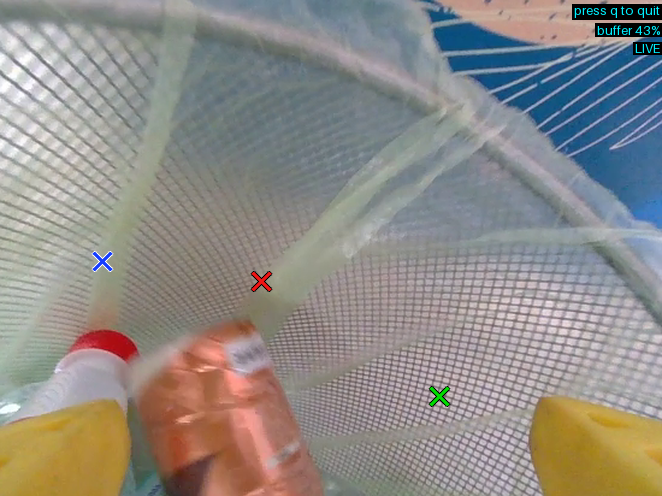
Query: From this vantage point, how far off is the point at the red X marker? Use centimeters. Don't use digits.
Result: Nineteen centimetres.
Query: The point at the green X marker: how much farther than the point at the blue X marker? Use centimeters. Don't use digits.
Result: Four centimetres.
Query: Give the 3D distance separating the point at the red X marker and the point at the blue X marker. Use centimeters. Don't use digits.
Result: Six centimetres.
